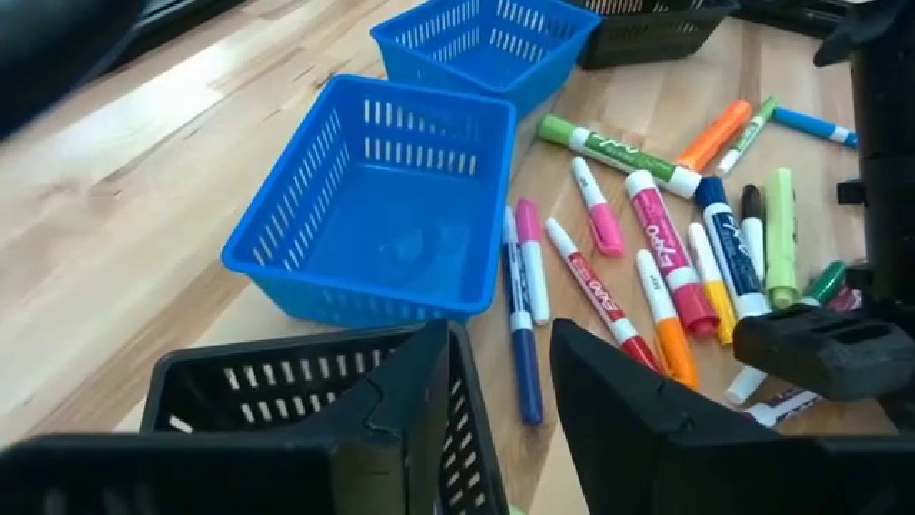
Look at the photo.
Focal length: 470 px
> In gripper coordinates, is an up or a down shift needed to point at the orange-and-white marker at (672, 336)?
down
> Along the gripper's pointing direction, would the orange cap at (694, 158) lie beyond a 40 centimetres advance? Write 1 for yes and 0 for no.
0
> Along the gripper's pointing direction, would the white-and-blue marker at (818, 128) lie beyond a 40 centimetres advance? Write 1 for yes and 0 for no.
0
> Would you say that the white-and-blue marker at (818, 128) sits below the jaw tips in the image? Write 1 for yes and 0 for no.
0
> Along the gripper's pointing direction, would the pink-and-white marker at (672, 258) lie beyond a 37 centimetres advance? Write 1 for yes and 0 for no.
0
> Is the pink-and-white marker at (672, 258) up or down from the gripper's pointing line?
down
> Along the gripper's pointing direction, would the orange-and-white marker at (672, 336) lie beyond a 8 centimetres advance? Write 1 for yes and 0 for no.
1
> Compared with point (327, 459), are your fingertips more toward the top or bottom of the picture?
top
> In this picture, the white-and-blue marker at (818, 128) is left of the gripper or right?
right
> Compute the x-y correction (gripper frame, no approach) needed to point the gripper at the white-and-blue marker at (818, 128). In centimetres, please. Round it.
29 right and 3 up
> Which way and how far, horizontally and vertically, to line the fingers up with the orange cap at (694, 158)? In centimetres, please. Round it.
16 right and 1 up
